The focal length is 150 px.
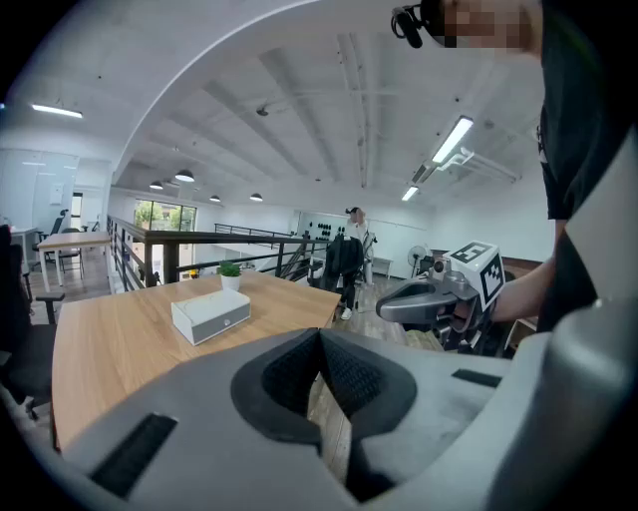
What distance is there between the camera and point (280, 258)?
2.07m

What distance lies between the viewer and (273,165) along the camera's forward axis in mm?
4623

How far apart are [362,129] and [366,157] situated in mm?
1034

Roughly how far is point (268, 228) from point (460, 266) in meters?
6.04

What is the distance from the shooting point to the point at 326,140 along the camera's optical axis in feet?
10.54

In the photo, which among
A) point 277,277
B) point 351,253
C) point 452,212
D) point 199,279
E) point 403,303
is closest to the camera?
point 403,303

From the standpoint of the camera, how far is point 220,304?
46.8cm

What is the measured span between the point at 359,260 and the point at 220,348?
1.71 metres

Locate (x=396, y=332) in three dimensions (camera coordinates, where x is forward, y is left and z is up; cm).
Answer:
(193.6, -112.9, -110.8)

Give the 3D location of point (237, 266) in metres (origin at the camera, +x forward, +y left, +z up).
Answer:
(0.733, 0.427, -0.051)

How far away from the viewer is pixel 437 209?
463.3cm

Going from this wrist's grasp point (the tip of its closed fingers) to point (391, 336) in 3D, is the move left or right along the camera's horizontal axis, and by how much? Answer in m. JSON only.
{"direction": "right", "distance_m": 0.990}

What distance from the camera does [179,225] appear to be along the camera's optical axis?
14.480 ft

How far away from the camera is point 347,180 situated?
521.0 cm

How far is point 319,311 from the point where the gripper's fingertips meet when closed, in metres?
0.65

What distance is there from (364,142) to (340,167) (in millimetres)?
1762

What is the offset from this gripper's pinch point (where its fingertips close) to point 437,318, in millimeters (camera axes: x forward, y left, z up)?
(59, -155, -32)

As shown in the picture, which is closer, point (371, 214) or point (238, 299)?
point (238, 299)

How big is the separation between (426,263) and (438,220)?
6.288 feet

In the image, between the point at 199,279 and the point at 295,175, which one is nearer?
the point at 199,279

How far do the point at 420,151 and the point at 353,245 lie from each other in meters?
3.05

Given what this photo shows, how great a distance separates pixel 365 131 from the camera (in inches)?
94.14

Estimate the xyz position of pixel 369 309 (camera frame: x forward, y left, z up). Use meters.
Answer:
(2.595, -0.916, -0.961)

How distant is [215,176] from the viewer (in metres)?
5.08

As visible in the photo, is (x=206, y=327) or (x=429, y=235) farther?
(x=429, y=235)

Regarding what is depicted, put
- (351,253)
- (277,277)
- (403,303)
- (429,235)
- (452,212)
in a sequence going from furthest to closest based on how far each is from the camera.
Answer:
(429,235) > (452,212) > (351,253) > (277,277) > (403,303)

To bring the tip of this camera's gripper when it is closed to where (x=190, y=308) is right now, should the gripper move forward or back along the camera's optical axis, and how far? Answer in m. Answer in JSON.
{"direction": "forward", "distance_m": 0.280}
